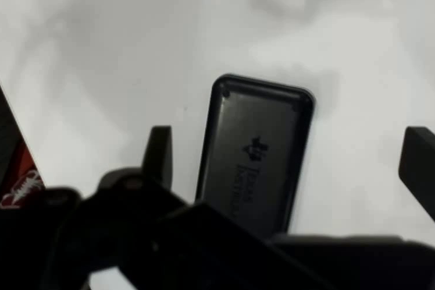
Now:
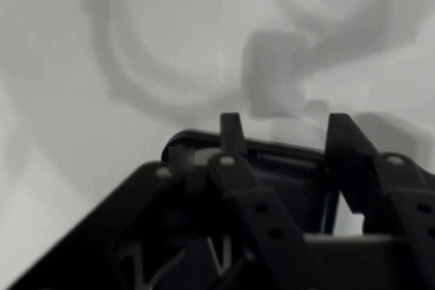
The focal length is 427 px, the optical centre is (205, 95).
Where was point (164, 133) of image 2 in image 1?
[206, 74]
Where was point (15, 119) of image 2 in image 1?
[116, 62]
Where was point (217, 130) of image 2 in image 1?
[238, 73]
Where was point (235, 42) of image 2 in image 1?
[252, 22]
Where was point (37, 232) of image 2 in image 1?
[120, 135]
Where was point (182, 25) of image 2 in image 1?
[223, 11]
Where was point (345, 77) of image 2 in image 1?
[312, 45]
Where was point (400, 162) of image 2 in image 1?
on the gripper
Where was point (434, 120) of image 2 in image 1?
[358, 72]
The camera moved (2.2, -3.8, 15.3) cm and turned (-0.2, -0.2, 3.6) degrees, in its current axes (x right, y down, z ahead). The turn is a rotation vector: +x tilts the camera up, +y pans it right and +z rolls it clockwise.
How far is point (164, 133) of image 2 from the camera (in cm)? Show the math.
Same point in image 1: (206, 74)
Lens distortion: small
Corrected for the turn = (206, 74) rotated by (0.2, 0.2, -3.6) degrees = (206, 72)
Parallax in y = 72 − 133 = -61 px
Pixels from centre = 72 − 95 = -23 px
Depth = (focal length × move down − pixels from centre × move ahead) ÷ parallax = (427 × (-3.8) − (-23) × 15.3) ÷ (-61) = (-1622.6 − (-351.9)) ÷ (-61) = -1270.7 ÷ (-61) = 20.8 cm
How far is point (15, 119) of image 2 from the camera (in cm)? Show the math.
Same point in image 1: (116, 62)
Lens distortion: small
Corrected for the turn = (116, 62) rotated by (0.2, 0.2, -3.6) degrees = (116, 66)
Parallax in x = 116 − 15 = 101 px
Pixels from centre = 116 − 205 = -89 px
Depth = (focal length × move right − pixels from centre × move ahead) ÷ parallax = (427 × 2.2 − (-89) × 15.3) ÷ 101 = (939.4 − (-1361.7)) ÷ 101 = 2301.1 ÷ 101 = 22.8 cm
